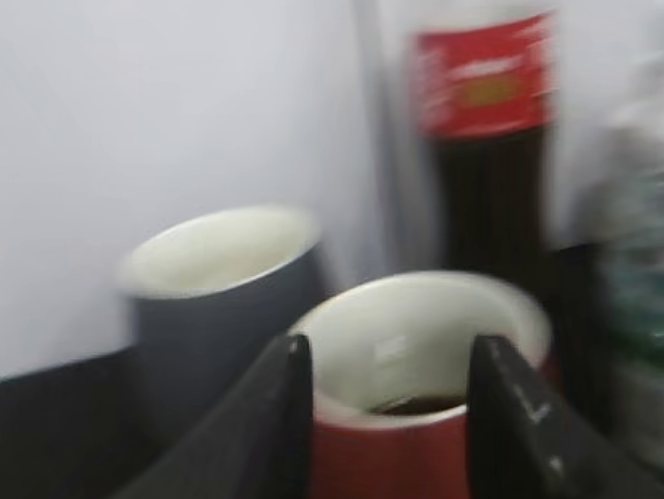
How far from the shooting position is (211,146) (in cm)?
38.3

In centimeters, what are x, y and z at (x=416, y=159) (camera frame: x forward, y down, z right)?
(39.9, -5.0, 4.7)

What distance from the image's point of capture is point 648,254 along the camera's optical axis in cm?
20.2

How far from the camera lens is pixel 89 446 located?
33.8 cm

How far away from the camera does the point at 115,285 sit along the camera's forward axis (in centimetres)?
40.6

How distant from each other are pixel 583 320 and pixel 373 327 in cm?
15.1

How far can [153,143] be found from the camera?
378 mm

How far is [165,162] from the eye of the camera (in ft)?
1.258

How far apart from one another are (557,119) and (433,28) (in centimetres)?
14.6

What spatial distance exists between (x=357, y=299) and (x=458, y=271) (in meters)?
0.097

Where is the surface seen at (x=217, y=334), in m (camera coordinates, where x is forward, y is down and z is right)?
(0.277, 0.031, -0.042)

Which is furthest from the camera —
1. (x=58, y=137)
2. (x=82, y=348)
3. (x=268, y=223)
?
(x=82, y=348)

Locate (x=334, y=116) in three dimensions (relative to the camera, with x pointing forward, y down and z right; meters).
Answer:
(0.385, -0.071, 0.001)

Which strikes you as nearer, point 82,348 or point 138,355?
point 138,355

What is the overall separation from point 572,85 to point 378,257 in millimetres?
147

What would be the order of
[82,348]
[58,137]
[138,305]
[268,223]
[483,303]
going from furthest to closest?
[82,348], [58,137], [268,223], [138,305], [483,303]

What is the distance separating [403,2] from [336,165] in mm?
93

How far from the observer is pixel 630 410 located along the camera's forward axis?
225mm

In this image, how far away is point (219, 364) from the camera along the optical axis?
11.09 inches

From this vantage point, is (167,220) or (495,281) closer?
(495,281)

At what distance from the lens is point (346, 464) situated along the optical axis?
0.200 metres

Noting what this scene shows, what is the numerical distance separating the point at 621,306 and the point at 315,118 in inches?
8.38

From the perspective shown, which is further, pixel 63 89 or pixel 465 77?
pixel 63 89
